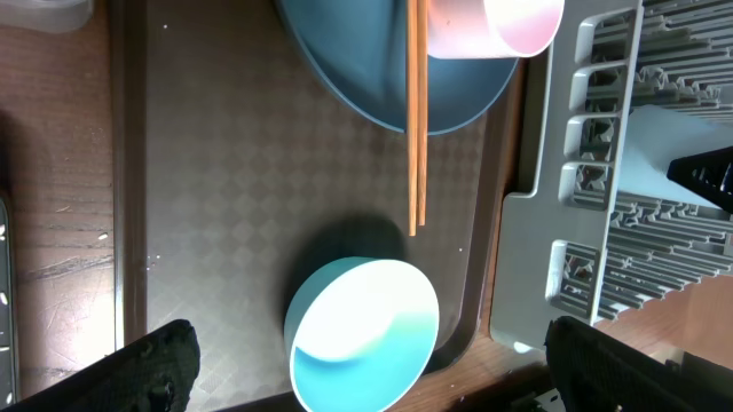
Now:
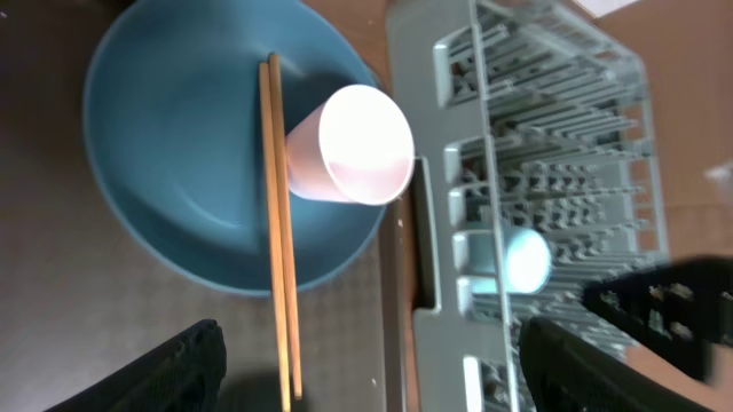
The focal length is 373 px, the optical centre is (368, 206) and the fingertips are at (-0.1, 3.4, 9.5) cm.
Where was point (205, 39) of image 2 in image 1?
out of view
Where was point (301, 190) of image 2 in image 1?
[437, 43]
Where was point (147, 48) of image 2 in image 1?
out of view
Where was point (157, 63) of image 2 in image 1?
out of view
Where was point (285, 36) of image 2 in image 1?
out of view
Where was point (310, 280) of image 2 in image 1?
[435, 131]
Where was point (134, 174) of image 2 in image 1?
out of view
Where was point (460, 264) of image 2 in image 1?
[570, 151]
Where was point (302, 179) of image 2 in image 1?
[444, 26]
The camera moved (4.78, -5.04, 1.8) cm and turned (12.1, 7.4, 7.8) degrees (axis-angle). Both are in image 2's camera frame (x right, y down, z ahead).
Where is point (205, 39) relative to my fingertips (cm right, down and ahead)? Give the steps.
Match in image 1: out of view, so can't triangulate
Depth by eye ≈ 24.4 cm
Right of the camera ≈ -10.8 cm
Down from the camera ≈ -11.1 cm
From the fingertips = (right, down, depth) - fingertips = (-10.8, -11.1, 24.4) - (-0.1, 3.4, 9.5) = (-10.7, -14.5, 14.9) cm
Between the fingers? no
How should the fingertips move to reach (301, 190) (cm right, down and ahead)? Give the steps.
Match in image 1: (437, 43)
Lens distortion: small
Corrected for the turn = (437, 43) rotated by (-12.1, -7.4, -7.8) degrees = (369, 127)
Shift in x = 369 - 301 = 68 px
Pixels from centre = 369 - 368 = 1 px
Depth = (focal length · move right - pixels from centre · move ahead) / shift = (373 · 4.78 - 1 · 1.8) / 68 = (1782.94 - 1.8) / 68 = 1781.14 / 68 = 26.2 cm
Right of the camera = (x - centre x) · depth / focal length = (301 - 368) · 26.2 / 373 = -4.7 cm
Down from the camera = (y - centre y) · depth / focal length = (190 - 206) · 26.2 / 373 = -1.1 cm
From the fingertips = (right, down, depth) - fingertips = (-4.7, -1.1, 26.2) - (-0.1, 3.4, 9.5) = (-4.6, -4.5, 16.7) cm
Between the fingers? no
